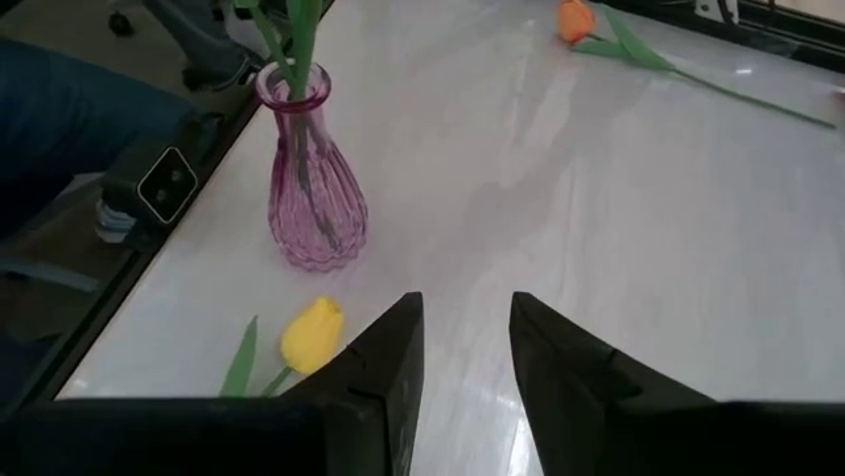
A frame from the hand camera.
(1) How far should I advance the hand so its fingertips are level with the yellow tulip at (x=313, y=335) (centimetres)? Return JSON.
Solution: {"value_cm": 13.1}
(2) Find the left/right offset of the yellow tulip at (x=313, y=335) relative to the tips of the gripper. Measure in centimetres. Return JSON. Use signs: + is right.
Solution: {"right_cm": -8.2}
